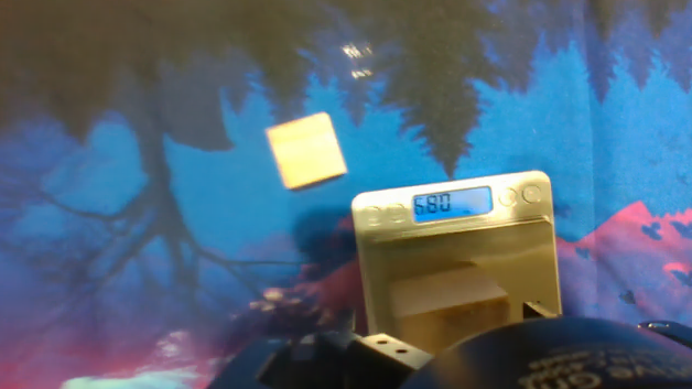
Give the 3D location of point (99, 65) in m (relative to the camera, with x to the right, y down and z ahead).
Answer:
(-0.126, -0.066, 0.259)

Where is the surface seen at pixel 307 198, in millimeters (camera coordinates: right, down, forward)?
(-21, 2, 271)

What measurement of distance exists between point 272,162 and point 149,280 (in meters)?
0.094

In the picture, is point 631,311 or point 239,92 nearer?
point 239,92

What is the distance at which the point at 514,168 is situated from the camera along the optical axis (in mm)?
271

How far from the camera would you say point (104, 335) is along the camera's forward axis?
0.280 m

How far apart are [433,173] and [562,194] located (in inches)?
2.85

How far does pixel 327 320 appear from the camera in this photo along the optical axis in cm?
28.0

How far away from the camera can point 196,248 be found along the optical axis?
273 millimetres

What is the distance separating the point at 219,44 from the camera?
0.259 metres

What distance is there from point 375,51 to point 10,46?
18.6cm

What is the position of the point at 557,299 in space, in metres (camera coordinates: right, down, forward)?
(0.114, 0.057, 0.269)

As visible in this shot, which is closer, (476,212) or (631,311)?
(476,212)

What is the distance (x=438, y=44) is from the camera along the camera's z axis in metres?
0.261

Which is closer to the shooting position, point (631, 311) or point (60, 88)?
point (60, 88)

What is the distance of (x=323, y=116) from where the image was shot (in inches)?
9.30

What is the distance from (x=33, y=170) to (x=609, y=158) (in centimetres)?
30.8

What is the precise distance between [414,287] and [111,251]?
16.4 centimetres

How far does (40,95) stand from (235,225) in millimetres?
119

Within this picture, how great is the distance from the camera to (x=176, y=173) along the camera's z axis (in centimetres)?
26.7

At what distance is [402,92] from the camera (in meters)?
0.264
